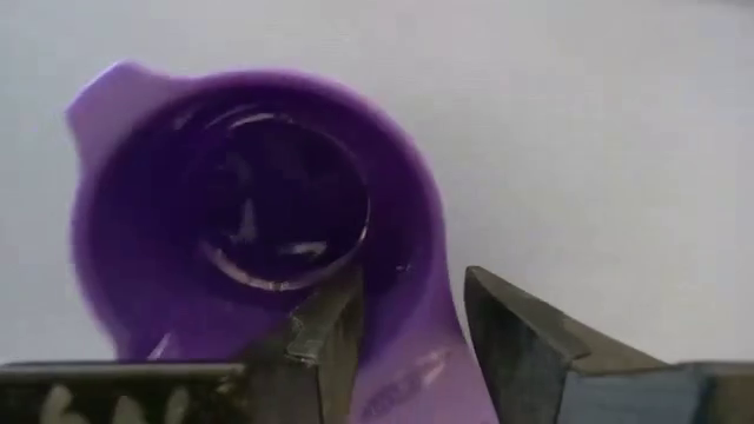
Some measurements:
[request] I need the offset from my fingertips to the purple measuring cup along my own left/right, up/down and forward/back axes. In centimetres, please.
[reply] left: 7.5, up: 3.2 and forward: 2.0
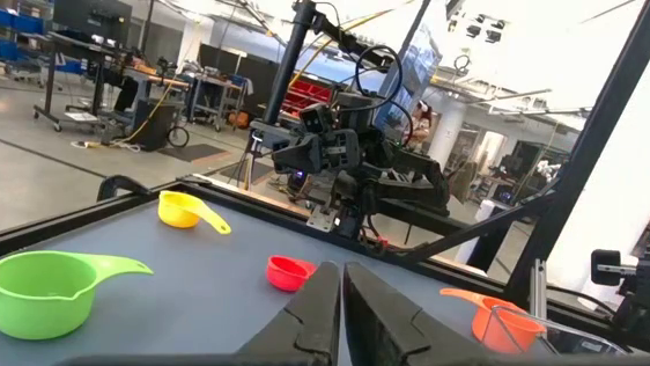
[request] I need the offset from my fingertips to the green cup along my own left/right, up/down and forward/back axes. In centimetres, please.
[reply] left: 26.1, down: 12.5 and forward: 20.4
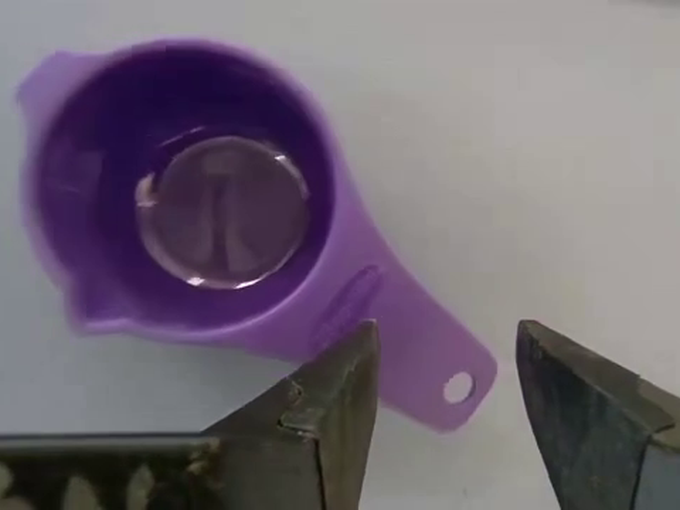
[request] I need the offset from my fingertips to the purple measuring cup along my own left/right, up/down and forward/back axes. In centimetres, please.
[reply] left: 8.8, up: 5.2 and forward: 3.5
